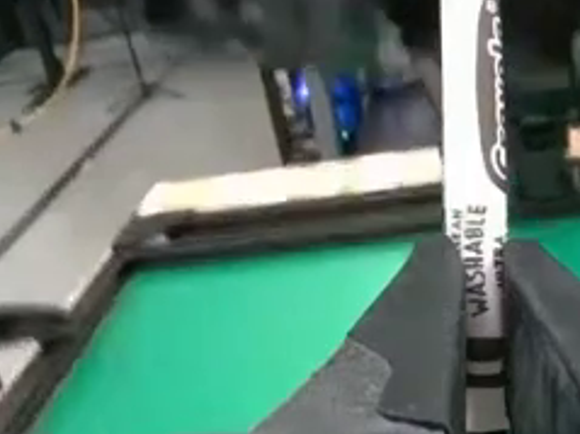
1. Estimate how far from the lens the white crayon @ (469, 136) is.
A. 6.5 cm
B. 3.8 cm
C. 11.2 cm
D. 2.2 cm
C.
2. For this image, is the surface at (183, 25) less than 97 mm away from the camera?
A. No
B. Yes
A.
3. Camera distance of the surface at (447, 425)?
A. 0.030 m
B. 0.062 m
B.
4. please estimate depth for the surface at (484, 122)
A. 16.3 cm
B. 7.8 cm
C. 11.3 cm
C.
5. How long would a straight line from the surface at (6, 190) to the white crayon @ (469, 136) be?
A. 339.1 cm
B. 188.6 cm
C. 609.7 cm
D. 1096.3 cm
A.
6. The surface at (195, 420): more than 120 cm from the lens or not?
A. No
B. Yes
A.
